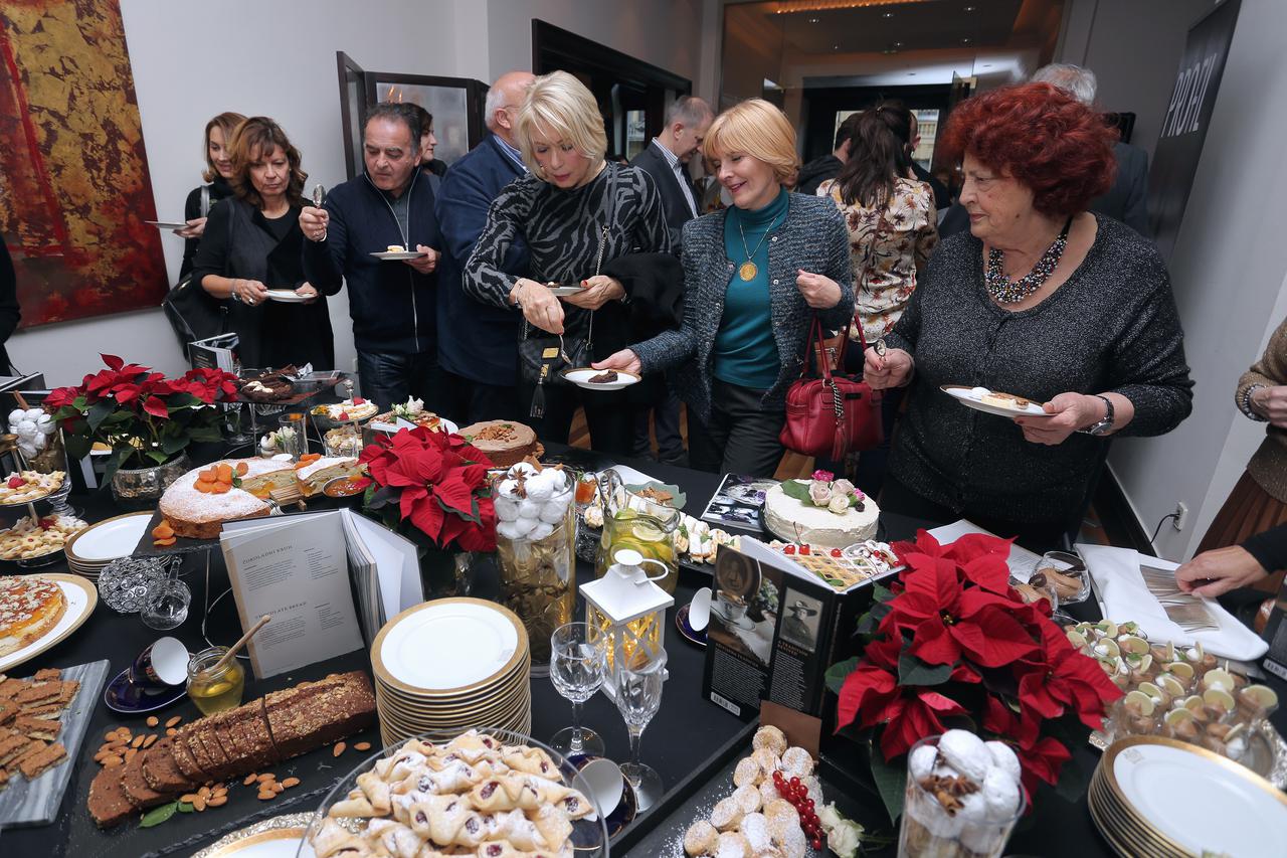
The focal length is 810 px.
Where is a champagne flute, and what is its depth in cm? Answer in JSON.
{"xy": [639, 709], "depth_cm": 102.3}
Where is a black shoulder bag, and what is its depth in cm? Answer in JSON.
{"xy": [568, 345], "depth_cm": 211.2}
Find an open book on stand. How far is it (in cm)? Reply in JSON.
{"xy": [317, 583], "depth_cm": 122.6}
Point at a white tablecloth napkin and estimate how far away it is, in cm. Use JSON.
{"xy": [1150, 613], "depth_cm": 131.3}
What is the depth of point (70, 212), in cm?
294.1
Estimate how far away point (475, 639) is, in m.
1.086
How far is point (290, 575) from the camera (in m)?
1.197
